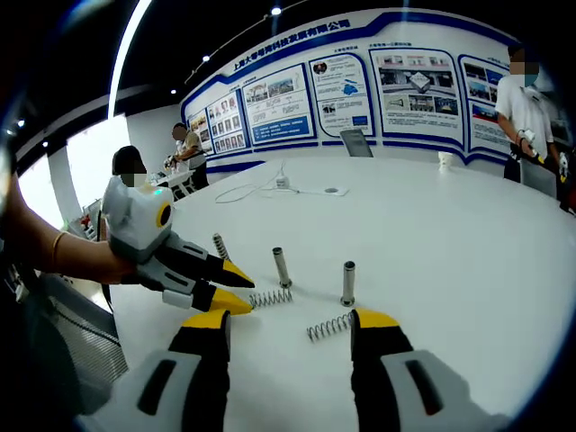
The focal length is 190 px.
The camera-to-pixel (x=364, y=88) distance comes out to 158.3 cm.
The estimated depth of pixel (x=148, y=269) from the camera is 14.5 cm.
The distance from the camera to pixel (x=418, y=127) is 147.7 cm.
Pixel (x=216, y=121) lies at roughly 313.6 cm from the camera.
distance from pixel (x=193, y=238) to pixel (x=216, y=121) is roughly 361.6 cm
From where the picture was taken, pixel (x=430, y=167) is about 67.3 cm away.
